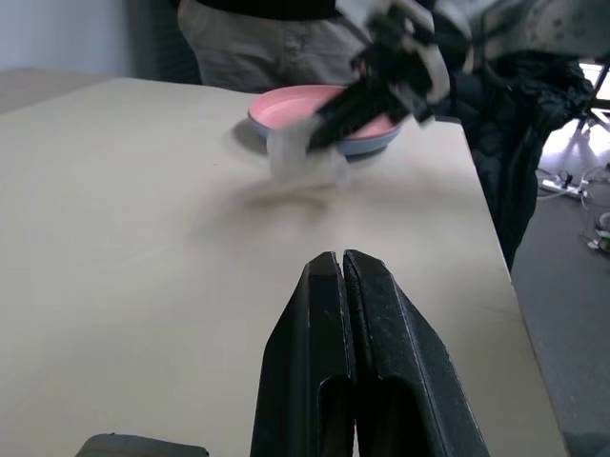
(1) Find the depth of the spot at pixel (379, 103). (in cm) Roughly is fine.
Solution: ~28cm
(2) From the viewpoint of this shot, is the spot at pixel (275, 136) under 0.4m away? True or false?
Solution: true
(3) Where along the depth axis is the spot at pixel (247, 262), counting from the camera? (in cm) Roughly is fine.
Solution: ~26cm
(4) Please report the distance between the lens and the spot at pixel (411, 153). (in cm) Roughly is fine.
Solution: ~43cm
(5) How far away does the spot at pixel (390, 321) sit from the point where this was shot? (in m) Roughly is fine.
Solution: ~0.07m
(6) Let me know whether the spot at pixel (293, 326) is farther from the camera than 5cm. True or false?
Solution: true
